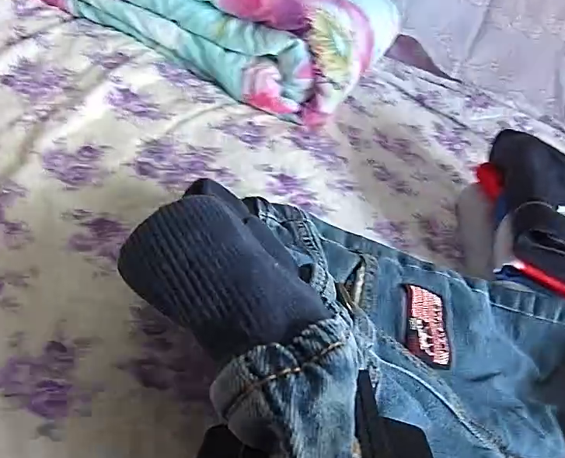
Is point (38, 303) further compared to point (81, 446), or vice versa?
point (38, 303)

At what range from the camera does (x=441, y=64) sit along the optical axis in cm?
80.5

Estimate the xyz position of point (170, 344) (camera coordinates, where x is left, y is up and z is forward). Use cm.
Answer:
(5.8, -5.8, 23.6)

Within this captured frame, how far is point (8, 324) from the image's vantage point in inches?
8.03

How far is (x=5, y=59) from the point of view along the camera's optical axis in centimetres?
35.6

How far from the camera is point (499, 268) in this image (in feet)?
1.23

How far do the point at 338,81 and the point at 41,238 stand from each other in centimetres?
32.6

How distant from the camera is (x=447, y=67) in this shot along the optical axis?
2.630 ft

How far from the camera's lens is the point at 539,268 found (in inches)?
14.32

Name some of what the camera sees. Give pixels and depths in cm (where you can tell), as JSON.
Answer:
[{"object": "dark ribbed waistband", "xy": [222, 279]}, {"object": "folded floral quilt", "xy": [222, 6], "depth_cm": 45.6}]

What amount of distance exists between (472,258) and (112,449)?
1.209 ft

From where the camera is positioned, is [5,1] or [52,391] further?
[5,1]

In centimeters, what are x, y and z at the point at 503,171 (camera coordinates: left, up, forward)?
(-22.7, 6.2, 45.4)

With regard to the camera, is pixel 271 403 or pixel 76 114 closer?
pixel 271 403

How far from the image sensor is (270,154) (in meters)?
0.41

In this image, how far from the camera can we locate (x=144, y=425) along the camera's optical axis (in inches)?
7.69

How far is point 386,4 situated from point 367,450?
2.496 feet

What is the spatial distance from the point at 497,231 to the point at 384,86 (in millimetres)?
385
